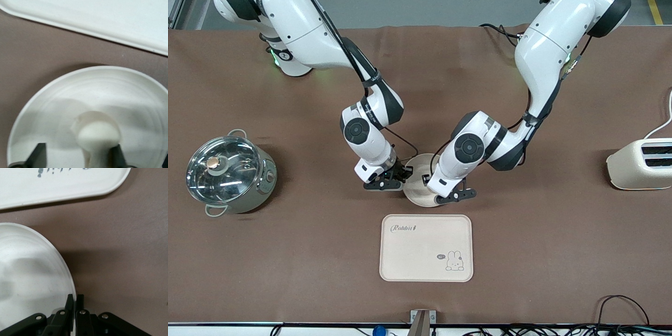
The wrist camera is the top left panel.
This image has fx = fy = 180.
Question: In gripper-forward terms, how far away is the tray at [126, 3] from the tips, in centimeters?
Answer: 3.3 cm.

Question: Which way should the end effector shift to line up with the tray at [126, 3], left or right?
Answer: Right.

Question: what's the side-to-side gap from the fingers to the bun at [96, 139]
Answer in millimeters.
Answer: Right 16 mm.

